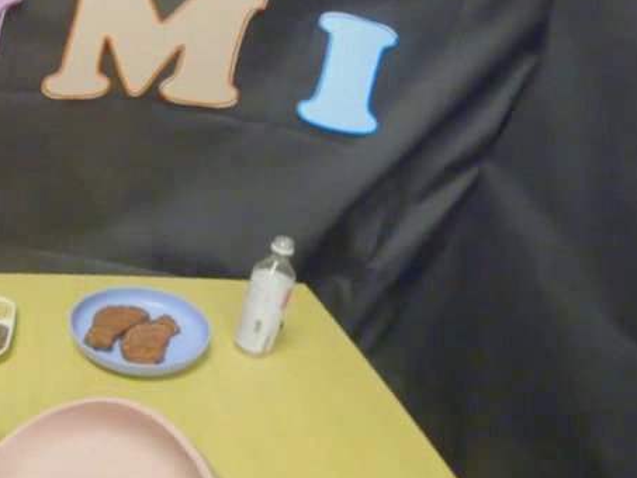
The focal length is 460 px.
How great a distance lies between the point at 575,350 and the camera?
818 millimetres

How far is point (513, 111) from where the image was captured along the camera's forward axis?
105.9cm

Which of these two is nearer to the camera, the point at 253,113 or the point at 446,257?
the point at 253,113

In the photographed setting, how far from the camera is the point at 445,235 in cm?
113.7

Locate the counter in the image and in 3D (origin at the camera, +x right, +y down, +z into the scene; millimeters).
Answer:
(326, 449), at (16, 289, 506)

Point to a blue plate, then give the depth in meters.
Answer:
[139,332], 0.610 meters

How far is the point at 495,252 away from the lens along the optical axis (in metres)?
1.04

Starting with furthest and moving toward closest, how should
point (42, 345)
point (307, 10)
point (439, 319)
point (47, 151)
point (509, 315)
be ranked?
point (439, 319) → point (509, 315) → point (307, 10) → point (47, 151) → point (42, 345)

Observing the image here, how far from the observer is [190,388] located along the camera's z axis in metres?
0.55

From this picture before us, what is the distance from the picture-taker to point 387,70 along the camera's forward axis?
3.093 ft

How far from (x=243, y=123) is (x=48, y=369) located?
2.056 feet

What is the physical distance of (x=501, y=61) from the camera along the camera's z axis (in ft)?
3.22

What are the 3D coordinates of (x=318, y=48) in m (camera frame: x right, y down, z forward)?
(0.016, -0.456, 0.875)

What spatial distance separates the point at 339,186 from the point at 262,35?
39.6cm

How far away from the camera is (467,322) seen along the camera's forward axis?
1.06 metres

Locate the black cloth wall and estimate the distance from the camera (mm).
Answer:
(608, 252), 818 mm

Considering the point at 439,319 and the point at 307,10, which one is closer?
the point at 307,10

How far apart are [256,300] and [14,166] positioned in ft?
1.85

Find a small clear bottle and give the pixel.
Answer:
[266,298]

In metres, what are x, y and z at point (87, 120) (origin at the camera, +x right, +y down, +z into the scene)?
(-0.407, -0.280, 0.763)

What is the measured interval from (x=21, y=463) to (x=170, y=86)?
0.79 meters
